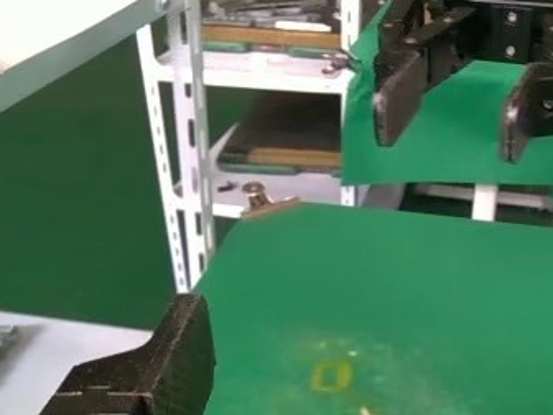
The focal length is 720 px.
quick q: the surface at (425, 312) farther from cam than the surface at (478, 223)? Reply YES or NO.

NO

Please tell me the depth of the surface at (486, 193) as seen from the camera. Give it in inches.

55.0 inches

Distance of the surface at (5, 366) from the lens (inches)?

30.2 inches

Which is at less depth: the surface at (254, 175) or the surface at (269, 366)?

the surface at (269, 366)

